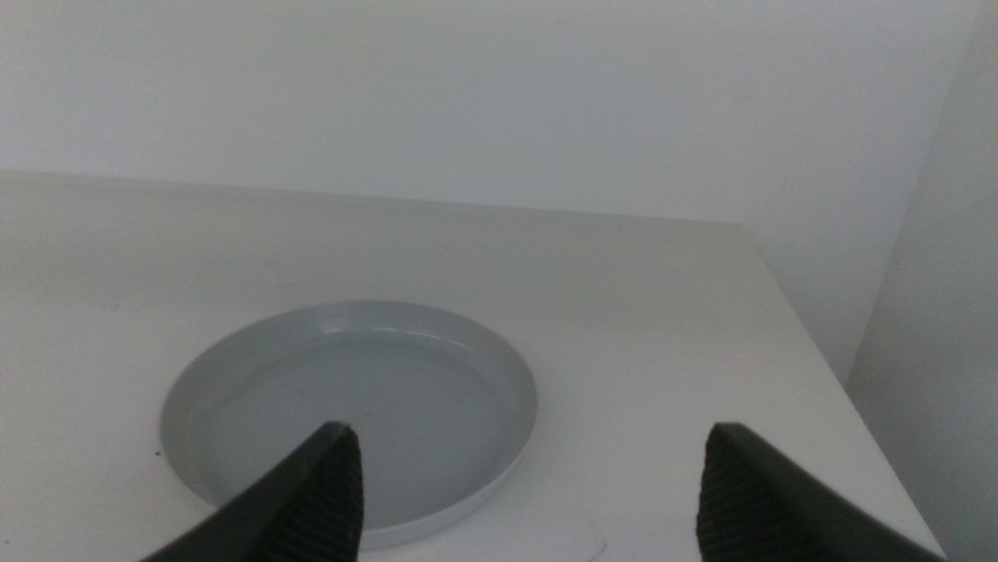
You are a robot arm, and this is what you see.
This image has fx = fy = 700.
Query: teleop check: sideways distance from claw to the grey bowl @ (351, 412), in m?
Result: Left 0.088 m
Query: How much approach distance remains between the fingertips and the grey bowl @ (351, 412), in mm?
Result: Around 235 mm
